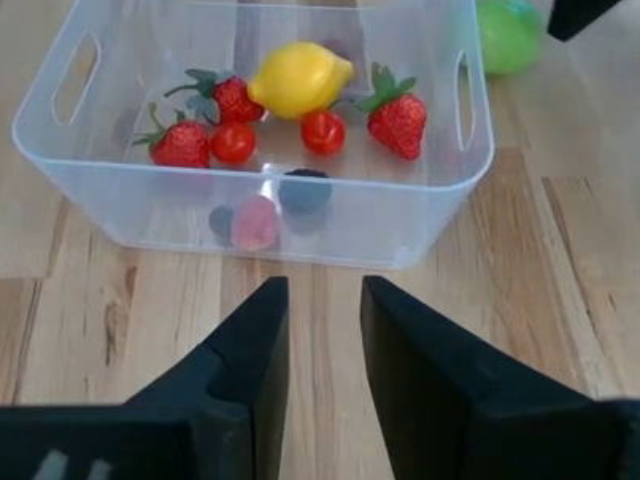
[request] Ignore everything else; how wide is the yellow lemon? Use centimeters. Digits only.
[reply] 4
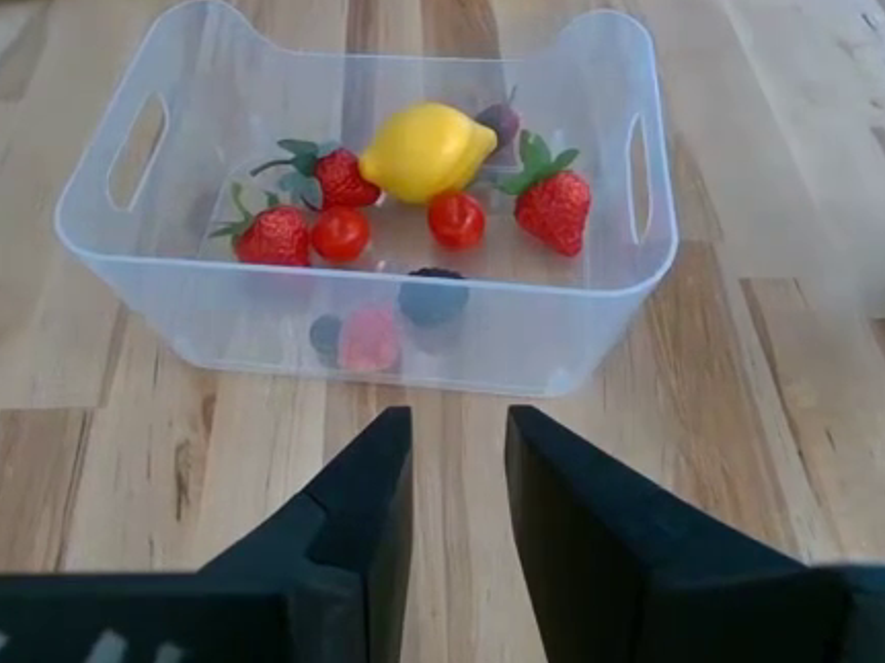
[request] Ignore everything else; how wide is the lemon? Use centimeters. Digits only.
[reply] 4
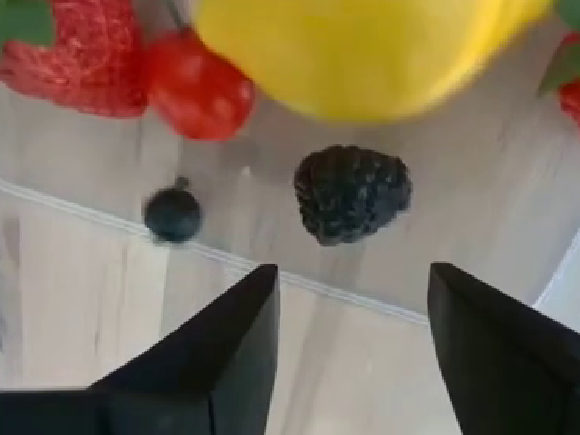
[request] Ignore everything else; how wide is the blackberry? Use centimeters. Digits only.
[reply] 3
